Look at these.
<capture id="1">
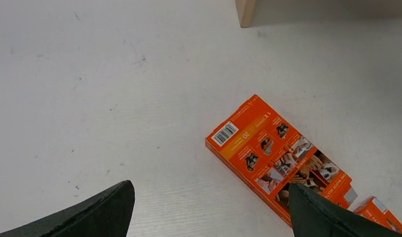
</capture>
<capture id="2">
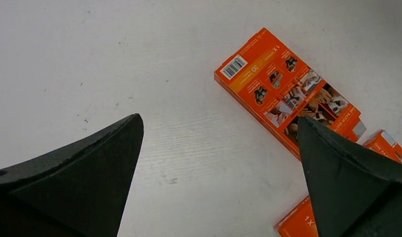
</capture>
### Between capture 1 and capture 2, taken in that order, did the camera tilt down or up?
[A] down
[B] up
[A] down

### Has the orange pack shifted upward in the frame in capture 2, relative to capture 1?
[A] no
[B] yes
[B] yes

